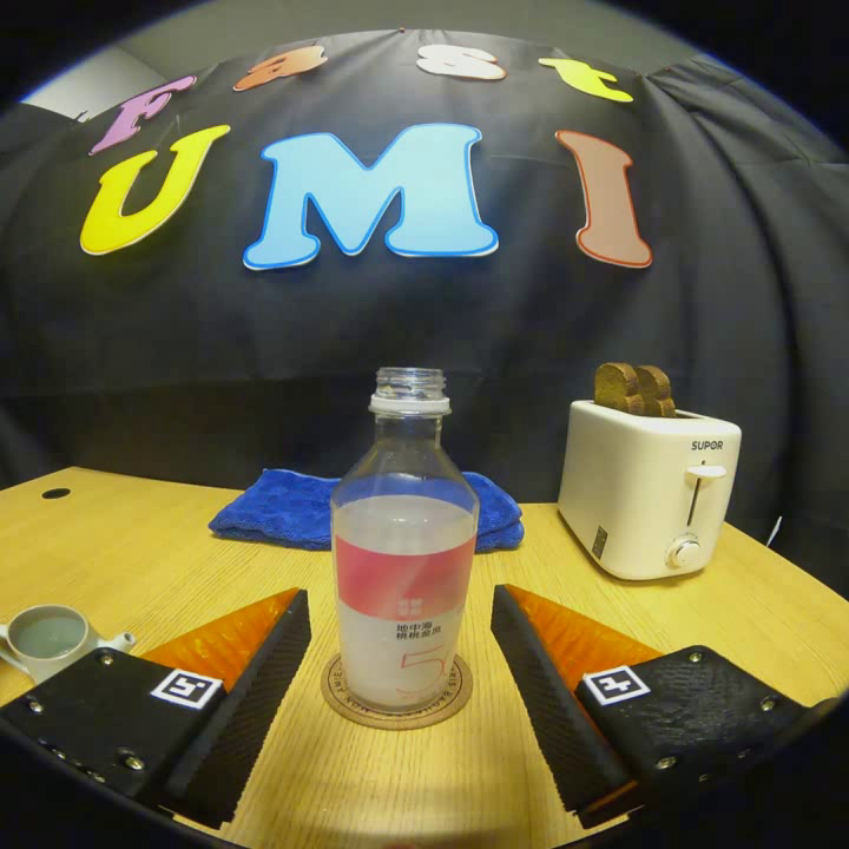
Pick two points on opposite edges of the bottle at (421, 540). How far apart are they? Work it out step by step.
Physical size ≈ 5.3 cm
Endpoints: (333, 540), (474, 540)
Size in pixels = 474 − 333 = 141 px
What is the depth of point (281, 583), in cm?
30.9
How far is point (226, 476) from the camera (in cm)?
56.6
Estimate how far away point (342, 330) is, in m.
0.49
